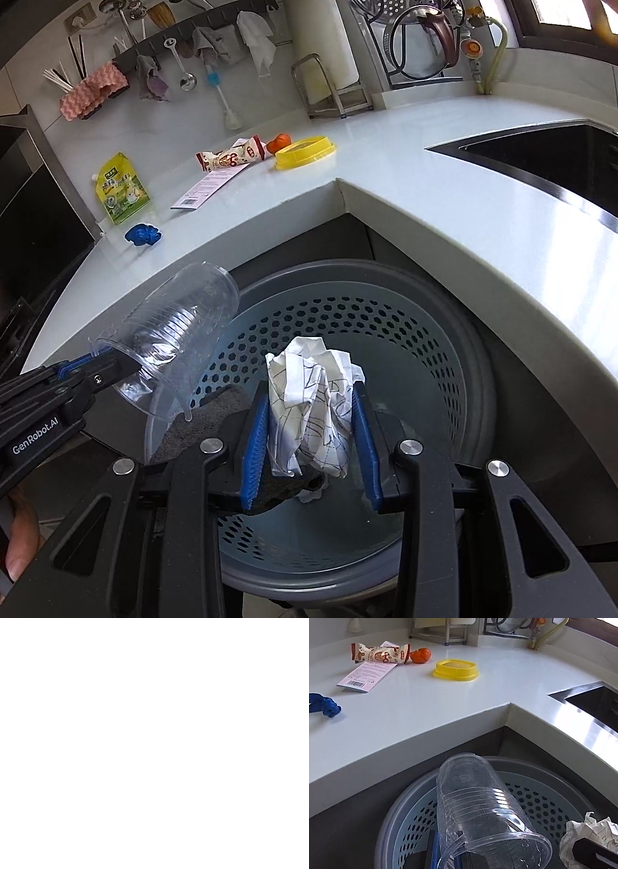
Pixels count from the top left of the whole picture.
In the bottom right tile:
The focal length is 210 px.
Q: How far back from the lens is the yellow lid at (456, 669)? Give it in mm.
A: about 324 mm
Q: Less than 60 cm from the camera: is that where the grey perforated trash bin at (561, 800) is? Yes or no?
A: yes
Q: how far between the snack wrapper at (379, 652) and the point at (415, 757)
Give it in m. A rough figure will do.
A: about 0.25 m
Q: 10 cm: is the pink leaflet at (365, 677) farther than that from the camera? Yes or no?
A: yes
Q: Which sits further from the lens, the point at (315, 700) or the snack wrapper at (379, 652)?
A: the snack wrapper at (379, 652)
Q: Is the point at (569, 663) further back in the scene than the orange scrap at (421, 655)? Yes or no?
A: yes
